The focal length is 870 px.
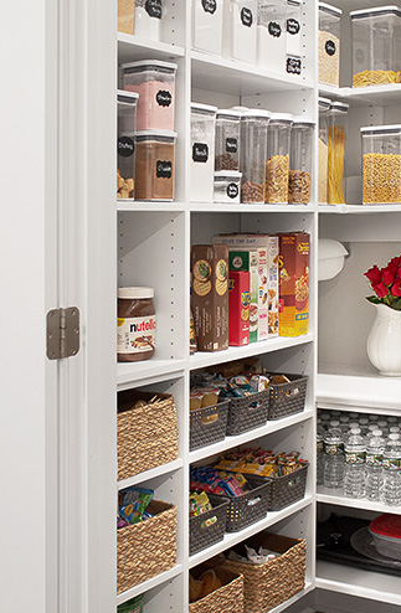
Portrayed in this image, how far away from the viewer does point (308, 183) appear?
2832mm

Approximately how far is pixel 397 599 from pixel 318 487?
17.3 inches

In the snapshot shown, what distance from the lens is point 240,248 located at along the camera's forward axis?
2726mm

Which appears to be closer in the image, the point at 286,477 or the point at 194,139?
the point at 194,139

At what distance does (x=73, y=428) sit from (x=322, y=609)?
70.7 inches

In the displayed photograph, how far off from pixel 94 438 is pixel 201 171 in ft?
3.06

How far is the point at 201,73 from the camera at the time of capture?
99.0 inches

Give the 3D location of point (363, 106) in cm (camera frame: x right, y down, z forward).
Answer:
(62, -76, 326)

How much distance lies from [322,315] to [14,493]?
199 cm

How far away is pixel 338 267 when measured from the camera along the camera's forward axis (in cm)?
320

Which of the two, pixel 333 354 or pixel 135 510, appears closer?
pixel 135 510

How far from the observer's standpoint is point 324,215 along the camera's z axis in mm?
3369

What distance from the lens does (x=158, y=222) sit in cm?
230

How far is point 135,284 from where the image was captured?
7.78 feet

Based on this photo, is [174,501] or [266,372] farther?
[266,372]

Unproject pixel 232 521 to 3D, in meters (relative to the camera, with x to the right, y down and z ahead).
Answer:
(0.09, 0.62, 2.59)

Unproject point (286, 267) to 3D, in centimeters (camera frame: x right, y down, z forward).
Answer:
(28, -13, 286)

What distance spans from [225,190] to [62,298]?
3.23 feet

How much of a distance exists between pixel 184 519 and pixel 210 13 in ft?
4.50

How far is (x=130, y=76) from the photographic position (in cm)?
218

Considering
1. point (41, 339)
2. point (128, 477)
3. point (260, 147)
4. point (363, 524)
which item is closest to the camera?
point (41, 339)

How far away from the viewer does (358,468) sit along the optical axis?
2919 millimetres

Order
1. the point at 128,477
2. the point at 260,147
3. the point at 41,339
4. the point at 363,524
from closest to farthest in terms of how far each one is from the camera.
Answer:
1. the point at 41,339
2. the point at 128,477
3. the point at 260,147
4. the point at 363,524
